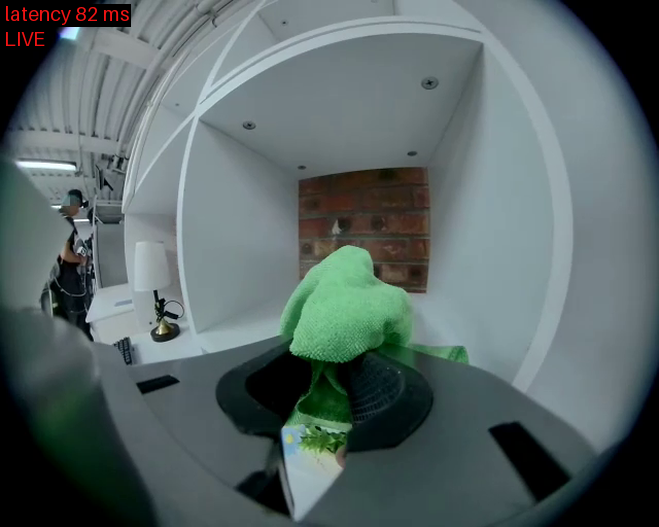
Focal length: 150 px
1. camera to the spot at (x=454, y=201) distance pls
14.5 centimetres
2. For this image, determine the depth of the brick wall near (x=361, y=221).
36.1 centimetres
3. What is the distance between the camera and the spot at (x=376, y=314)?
8.1 centimetres
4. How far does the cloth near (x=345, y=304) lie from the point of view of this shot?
8.2 centimetres
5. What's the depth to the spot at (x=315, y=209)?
39.3 centimetres
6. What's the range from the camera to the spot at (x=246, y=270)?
19.9 centimetres
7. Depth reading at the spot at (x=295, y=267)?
31.9 centimetres
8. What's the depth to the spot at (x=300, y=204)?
40.6 centimetres
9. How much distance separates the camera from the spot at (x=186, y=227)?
11.9 centimetres
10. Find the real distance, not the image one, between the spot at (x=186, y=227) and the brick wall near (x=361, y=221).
33.1 centimetres
